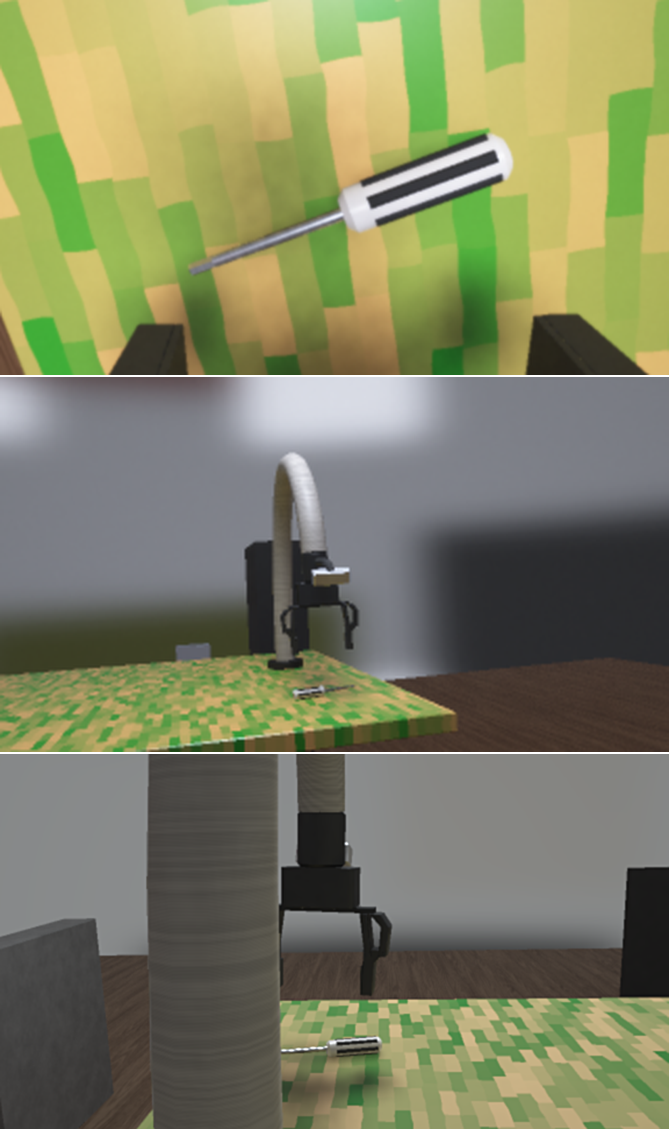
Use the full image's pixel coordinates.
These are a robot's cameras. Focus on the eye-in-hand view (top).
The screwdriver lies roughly 69mm from the fingertips.
